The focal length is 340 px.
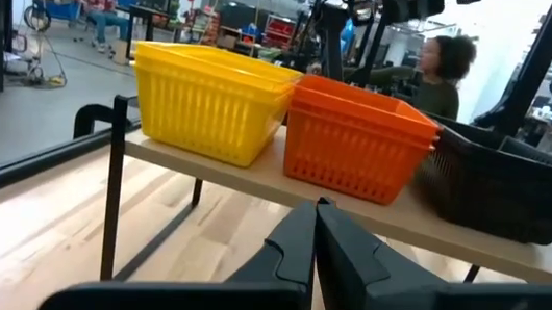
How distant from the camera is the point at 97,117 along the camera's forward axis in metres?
0.64

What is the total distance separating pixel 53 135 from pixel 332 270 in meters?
3.11

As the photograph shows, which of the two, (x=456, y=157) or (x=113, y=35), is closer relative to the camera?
(x=456, y=157)

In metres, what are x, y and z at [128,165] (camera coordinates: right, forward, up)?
(-0.237, 0.552, -0.018)

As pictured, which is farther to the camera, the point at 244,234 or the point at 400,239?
the point at 244,234

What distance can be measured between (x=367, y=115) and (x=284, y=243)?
181mm

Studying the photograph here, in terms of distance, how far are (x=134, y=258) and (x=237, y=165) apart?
0.18 metres

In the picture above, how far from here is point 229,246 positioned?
0.42 metres

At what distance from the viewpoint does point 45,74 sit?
3852mm

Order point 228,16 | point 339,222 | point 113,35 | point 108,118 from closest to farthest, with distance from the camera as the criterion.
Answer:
1. point 339,222
2. point 108,118
3. point 228,16
4. point 113,35

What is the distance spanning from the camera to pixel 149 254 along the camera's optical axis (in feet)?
1.22

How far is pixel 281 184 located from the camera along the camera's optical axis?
26.5cm

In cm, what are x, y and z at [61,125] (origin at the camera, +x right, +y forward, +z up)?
(-179.4, 288.2, 24.8)

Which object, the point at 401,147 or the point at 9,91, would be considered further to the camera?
the point at 9,91

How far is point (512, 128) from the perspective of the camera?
0.68 metres

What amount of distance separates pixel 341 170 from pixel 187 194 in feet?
1.05

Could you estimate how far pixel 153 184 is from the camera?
51.7 cm

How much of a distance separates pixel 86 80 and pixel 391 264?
494.6cm

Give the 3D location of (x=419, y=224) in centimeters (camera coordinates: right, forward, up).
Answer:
(11.2, 25.9, -5.4)

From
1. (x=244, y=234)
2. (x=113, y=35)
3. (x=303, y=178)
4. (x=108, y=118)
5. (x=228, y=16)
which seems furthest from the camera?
(x=113, y=35)

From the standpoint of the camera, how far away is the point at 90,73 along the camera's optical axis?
464.8 cm

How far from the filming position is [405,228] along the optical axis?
0.807ft

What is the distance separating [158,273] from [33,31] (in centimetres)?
489.8
